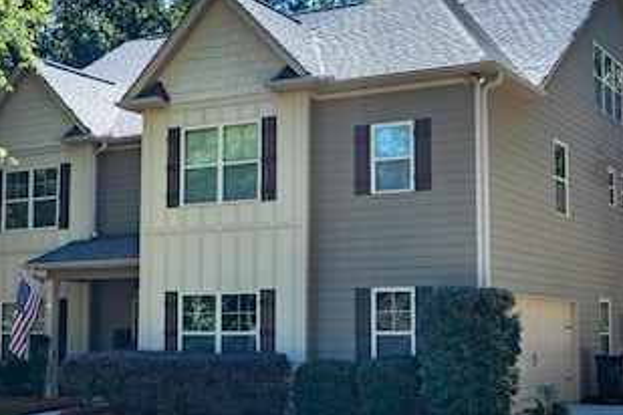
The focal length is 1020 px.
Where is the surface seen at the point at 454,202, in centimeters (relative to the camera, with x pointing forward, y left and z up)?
(1530, -216, 8)

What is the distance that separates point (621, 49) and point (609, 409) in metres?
8.26

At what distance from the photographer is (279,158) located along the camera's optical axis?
16748 millimetres

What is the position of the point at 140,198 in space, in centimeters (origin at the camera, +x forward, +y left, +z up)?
(2015, 335, 19)

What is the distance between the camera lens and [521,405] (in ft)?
53.2

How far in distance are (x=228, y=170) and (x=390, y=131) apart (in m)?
2.99

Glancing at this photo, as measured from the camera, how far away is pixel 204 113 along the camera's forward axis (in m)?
17.6

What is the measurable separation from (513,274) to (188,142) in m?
6.06

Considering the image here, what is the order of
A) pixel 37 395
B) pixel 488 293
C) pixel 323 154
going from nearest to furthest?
pixel 488 293, pixel 323 154, pixel 37 395

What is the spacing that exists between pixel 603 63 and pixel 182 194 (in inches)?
356

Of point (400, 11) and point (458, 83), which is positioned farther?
point (400, 11)

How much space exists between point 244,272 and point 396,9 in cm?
552

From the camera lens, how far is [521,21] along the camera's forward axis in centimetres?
1876

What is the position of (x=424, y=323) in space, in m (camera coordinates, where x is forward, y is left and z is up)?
(14.30, -1.58, -1.62)

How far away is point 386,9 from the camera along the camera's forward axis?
1844cm

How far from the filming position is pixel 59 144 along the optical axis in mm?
21213

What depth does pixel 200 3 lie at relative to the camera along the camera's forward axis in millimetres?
17479

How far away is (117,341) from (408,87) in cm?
873

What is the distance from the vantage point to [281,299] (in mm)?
16507

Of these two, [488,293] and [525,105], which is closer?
[488,293]

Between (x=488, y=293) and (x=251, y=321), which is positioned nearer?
(x=488, y=293)

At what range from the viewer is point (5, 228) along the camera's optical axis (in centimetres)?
2196

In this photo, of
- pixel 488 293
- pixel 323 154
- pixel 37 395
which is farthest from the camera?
pixel 37 395
